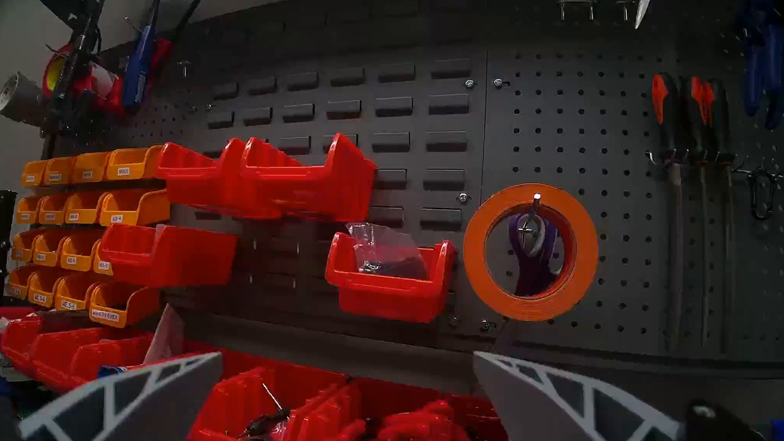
Would you say the orange tape at column 559, row 207 or the pegboard at column 394, row 66 is farther from the camera? -> That's the pegboard.
Is the orange tape at column 559, row 207 more than 200 mm wide, edge to edge? -> no
If I drew a straight line from the orange tape at column 559, row 207 to the pegboard at column 394, row 66, how long would it be? -> Best guess: 322 mm.
